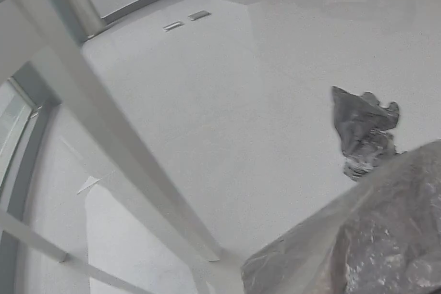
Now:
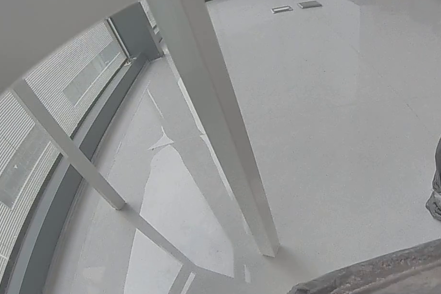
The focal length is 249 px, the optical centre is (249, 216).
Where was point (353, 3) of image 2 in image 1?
[240, 4]
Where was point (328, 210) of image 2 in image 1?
[256, 203]
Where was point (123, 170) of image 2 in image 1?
[57, 221]
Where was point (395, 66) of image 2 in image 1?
[288, 54]
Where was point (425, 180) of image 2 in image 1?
[335, 150]
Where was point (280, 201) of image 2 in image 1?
[211, 207]
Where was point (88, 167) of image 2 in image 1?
[21, 228]
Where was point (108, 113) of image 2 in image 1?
[27, 169]
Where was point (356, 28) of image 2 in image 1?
[247, 28]
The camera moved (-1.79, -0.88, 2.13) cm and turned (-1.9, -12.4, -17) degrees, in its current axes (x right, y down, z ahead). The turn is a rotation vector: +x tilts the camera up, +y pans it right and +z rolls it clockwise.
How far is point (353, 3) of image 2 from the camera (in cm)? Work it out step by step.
Match in image 1: (240, 4)
Lens distortion: too large to triangulate
Estimated depth ≈ 104.4 cm
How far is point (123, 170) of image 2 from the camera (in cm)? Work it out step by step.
Match in image 1: (57, 221)
Lens distortion: too large to triangulate
Estimated depth ≈ 60.7 cm
